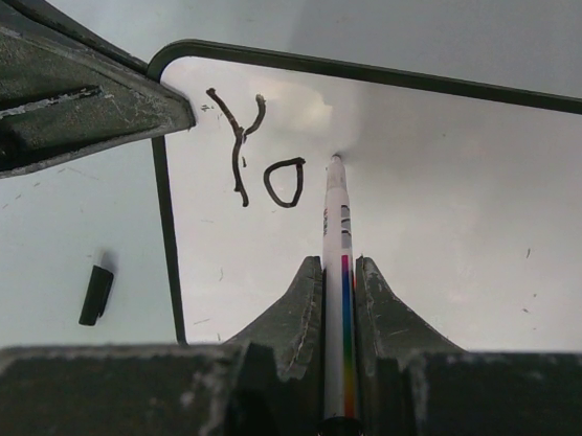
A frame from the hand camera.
From the look of it, the surface at (336, 358) is 10 centimeters from the camera.
The depth of the marker seen at (336, 224) is 16 centimeters.
From the look of it, the surface at (166, 15) is 37 centimeters from the camera.
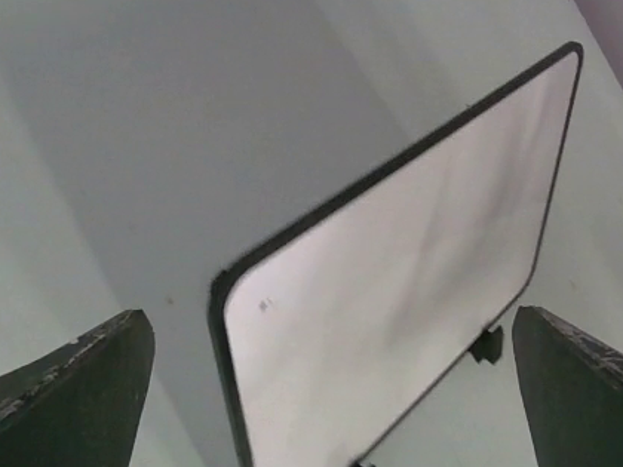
From the look of it, the whiteboard seen at (395, 285) is 33 centimeters from the camera.
The depth of the surface at (376, 189) is 28 centimeters.
From the look of it, the surface at (438, 421) is 46 centimeters from the camera.
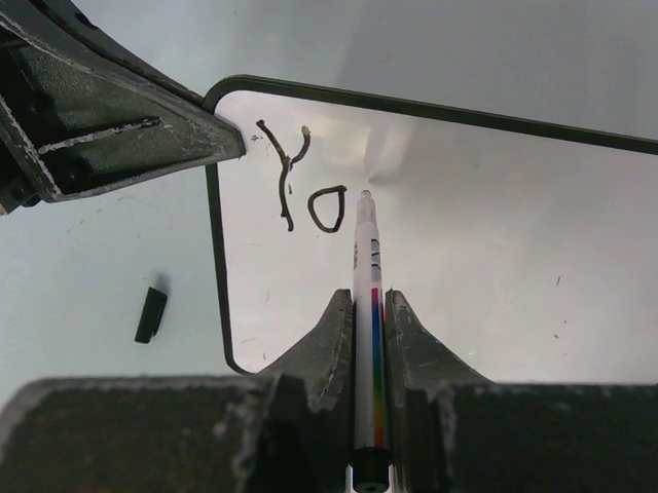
From the look of it, the marker seen at (366, 257) is 16 centimeters from the camera.
The depth of the surface at (180, 337) is 35 centimeters.
From the look of it, the surface at (180, 303) is 35 centimeters from the camera.
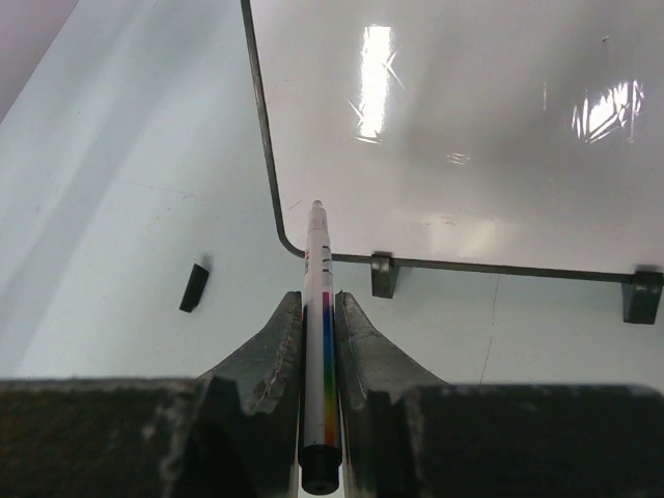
From the look of it, the slim marker seen at (319, 301) is 13 centimeters from the camera.
The depth of the surface at (447, 377) is 29 centimeters.
From the look of it, the surface at (410, 61) is 25 centimeters from the camera.
